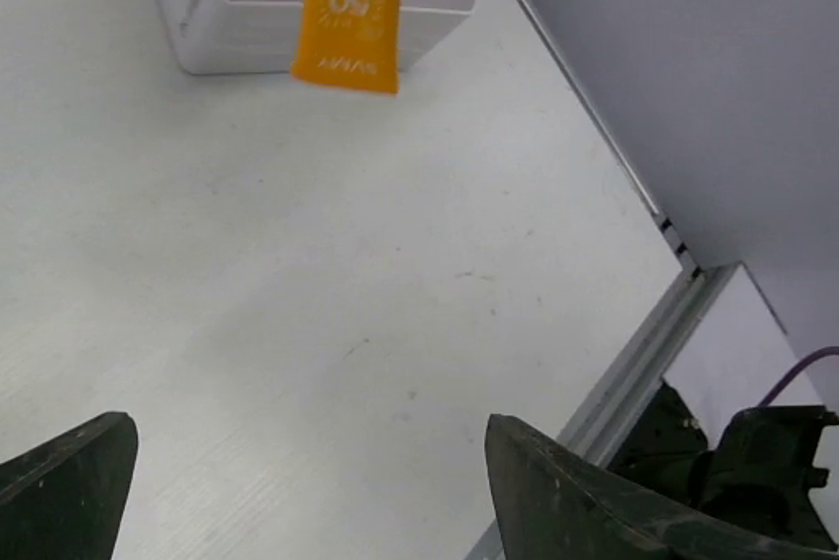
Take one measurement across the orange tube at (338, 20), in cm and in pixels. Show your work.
Real size ≈ 3.6 cm
Edges: (302, 19), (397, 24)
Apparent size = √((397 - 302)² + (24 - 19)²) = 95 px
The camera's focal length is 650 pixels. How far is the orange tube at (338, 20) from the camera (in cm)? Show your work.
Distance = focal length · real size / apparent size = 650 · 3.6 / 95 = 24.6 cm
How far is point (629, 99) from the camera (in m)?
0.61
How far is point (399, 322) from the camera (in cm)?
43.4
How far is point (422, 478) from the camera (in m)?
0.42
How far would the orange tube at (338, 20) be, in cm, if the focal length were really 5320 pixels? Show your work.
Distance = focal length · real size / apparent size = 5320 · 3.6 / 95 = 201.6 cm
